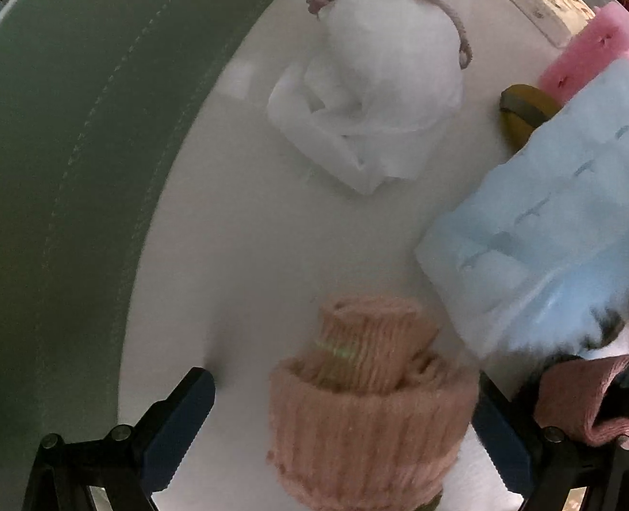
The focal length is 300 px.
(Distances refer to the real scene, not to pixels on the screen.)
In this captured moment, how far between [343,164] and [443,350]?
8.9 cm

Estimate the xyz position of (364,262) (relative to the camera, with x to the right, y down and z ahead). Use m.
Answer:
(0.020, 0.003, 0.119)

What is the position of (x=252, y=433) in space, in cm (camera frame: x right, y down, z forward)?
(-3.0, 8.1, 11.7)

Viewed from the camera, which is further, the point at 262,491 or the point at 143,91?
the point at 262,491

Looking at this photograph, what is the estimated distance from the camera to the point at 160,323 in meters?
0.12

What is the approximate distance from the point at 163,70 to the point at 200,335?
4.62 inches

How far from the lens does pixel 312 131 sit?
0.390ft

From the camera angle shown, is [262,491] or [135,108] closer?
[135,108]

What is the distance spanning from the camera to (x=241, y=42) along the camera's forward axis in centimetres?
13.1

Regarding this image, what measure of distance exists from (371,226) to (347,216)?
11 mm

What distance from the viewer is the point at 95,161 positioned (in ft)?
0.27

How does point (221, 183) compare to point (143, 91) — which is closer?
point (143, 91)

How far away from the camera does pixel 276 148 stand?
125 mm

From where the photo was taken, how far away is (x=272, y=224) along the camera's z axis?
123 millimetres

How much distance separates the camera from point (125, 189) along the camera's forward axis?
10.5cm

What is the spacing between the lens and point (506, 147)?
0.12 meters

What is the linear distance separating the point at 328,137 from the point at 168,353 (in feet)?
0.39
